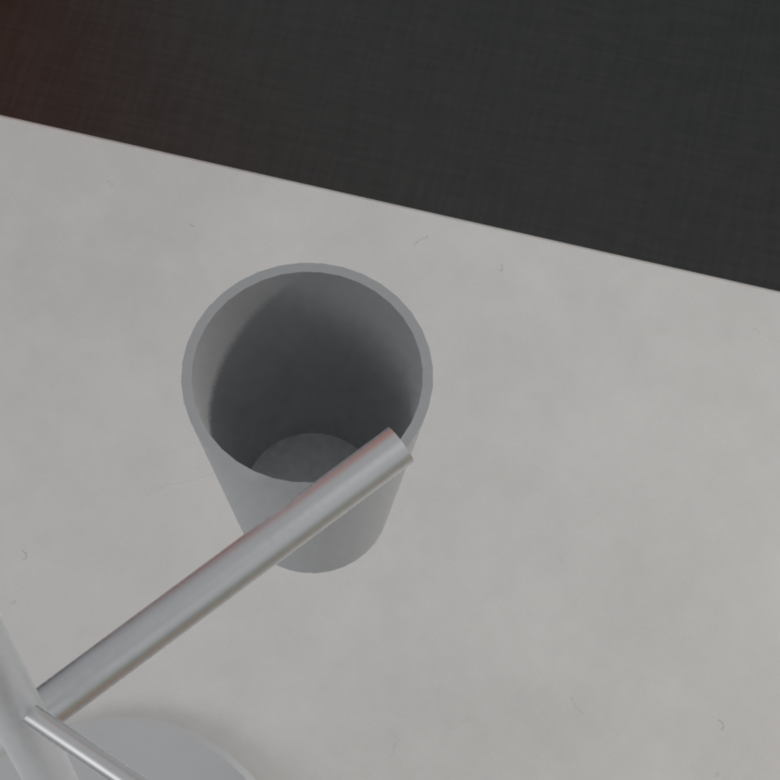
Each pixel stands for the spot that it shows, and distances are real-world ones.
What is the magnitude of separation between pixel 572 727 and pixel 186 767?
0.152 meters

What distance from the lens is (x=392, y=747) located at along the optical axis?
0.859m

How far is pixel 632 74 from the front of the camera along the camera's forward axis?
68.30 inches

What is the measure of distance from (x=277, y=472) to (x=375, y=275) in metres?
0.232

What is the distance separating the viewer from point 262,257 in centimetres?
94.5

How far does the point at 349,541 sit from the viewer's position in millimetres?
686

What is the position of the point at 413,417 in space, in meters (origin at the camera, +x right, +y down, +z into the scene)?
(0.007, 0.008, 0.645)

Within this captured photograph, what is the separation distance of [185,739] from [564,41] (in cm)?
101.5

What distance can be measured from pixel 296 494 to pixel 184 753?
0.825ft

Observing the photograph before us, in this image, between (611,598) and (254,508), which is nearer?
(254,508)

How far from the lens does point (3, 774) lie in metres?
0.837

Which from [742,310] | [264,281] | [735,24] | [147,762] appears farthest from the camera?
[735,24]

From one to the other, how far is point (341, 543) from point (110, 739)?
0.204 m

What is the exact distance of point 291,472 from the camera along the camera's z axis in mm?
726

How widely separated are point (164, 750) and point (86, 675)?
0.254 metres

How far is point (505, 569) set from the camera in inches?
35.01

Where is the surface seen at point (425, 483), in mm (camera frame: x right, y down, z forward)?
(15, 39, 904)

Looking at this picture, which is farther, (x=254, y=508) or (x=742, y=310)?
(x=742, y=310)

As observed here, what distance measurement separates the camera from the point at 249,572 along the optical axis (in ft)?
1.980

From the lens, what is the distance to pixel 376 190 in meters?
1.688

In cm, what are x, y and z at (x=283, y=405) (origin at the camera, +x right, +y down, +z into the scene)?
(-3.5, 0.5, 71.2)

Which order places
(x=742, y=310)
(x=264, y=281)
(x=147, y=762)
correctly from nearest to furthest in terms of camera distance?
1. (x=264, y=281)
2. (x=147, y=762)
3. (x=742, y=310)

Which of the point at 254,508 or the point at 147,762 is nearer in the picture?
the point at 254,508
